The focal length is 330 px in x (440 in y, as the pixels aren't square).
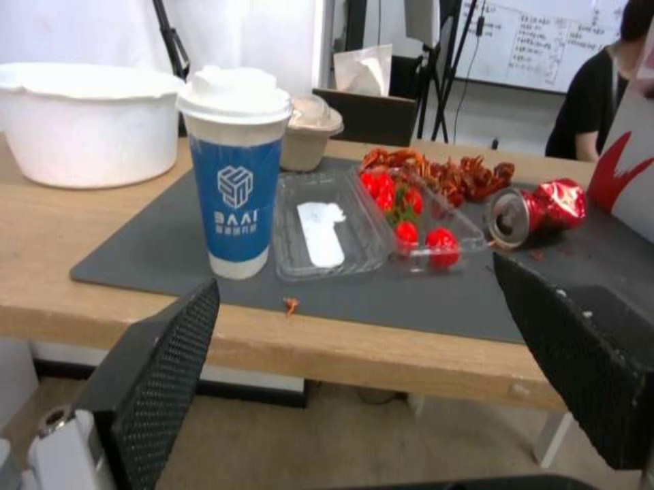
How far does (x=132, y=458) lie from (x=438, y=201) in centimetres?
39.5

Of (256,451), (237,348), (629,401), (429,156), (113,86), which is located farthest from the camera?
(256,451)

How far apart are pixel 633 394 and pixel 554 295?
2.5 cm

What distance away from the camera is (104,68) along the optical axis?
21.18 inches

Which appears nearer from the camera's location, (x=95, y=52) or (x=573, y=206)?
(x=573, y=206)

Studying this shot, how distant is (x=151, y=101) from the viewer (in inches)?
16.38

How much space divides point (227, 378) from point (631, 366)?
125.0 centimetres

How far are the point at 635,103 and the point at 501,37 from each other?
228.7cm

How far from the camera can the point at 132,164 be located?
0.430 m

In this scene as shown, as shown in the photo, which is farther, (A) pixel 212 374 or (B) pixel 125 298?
(A) pixel 212 374

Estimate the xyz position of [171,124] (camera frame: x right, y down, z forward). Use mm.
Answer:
(-218, -131, 467)

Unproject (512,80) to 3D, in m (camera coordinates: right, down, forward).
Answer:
(1.414, -0.951, 2.486)

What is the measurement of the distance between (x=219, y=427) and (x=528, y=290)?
119.0 cm

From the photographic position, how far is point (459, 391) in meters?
0.246

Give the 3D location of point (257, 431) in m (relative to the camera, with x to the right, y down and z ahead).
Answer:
(-0.229, 0.467, 1.118)

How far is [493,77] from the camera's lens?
248.8 cm

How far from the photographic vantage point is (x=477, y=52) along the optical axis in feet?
7.985

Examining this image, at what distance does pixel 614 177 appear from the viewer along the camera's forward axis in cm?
52.5

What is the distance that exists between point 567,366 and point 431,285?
242 millimetres

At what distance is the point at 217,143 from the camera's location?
242 mm

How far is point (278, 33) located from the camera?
0.750m

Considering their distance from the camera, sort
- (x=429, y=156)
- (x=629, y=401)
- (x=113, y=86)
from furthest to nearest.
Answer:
(x=429, y=156) > (x=113, y=86) > (x=629, y=401)

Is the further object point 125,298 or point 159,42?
point 159,42
